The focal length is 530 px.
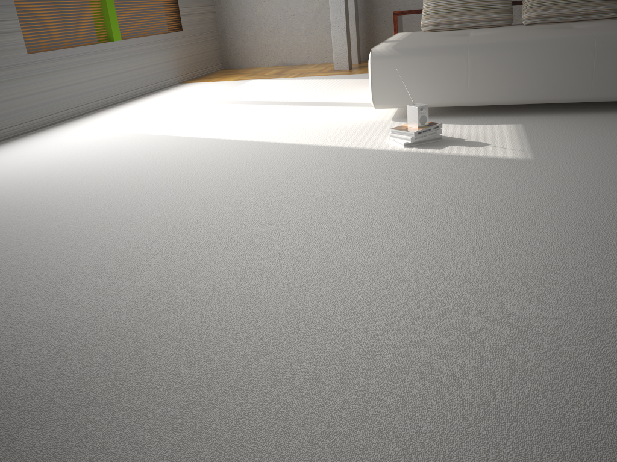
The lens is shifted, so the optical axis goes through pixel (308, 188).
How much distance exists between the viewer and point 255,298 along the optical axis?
1.70 metres

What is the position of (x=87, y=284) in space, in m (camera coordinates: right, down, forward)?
(-0.78, 0.34, 1.89)

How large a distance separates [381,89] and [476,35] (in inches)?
38.3

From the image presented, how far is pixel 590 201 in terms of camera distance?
2.18 m

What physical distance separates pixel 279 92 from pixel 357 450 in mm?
4829

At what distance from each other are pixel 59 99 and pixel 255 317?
4.38 meters

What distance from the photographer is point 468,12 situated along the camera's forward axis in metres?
4.68

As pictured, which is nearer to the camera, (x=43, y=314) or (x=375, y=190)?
(x=43, y=314)

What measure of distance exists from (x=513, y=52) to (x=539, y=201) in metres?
1.66

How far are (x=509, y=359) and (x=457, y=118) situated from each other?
269 cm

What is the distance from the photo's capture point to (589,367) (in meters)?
1.26

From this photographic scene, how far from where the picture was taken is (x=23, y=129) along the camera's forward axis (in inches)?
186

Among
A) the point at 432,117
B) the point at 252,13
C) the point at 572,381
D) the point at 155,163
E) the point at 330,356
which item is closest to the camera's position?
the point at 572,381

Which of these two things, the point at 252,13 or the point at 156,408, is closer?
the point at 156,408

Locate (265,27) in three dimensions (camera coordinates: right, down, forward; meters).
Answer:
(-0.65, -2.43, 8.04)

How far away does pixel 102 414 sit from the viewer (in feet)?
4.11

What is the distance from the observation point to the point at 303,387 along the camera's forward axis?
1279 mm

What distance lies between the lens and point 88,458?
1.13 m

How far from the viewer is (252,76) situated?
23.7ft

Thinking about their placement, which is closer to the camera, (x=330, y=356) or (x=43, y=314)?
(x=330, y=356)

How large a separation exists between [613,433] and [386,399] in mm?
459

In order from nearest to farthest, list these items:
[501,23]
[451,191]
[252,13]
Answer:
1. [451,191]
2. [501,23]
3. [252,13]

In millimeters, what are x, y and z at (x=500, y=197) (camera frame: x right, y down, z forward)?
(831, 40, 2307)
